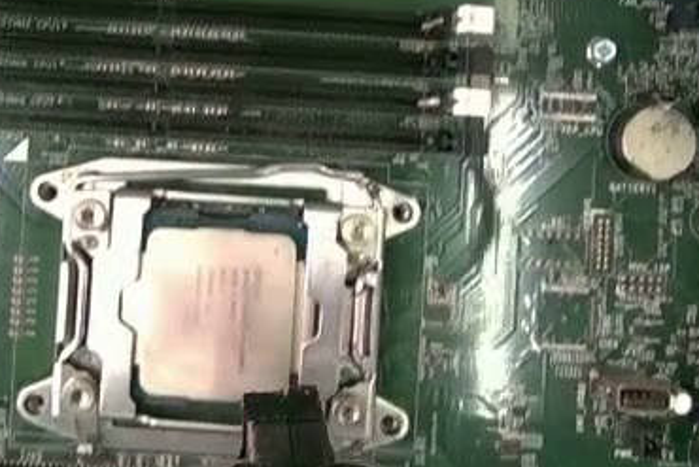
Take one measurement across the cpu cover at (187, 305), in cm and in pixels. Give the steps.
Real span: about 8.3 cm
Edges: (57, 301), (378, 313)
Span in pixels = sqrt((378 - 57)^2 + (313 - 301)^2) = 321 px
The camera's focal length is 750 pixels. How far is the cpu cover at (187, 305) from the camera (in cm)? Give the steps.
Depth = focal length * real span / span in pixels = 750 * 8.3 / 321 = 19.4 cm
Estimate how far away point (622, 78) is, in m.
0.20
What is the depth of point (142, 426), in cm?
19.5
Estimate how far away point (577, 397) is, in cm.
19.9
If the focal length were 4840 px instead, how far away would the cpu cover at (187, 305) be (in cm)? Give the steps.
Depth = focal length * real span / span in pixels = 4840 * 8.3 / 321 = 125.1 cm
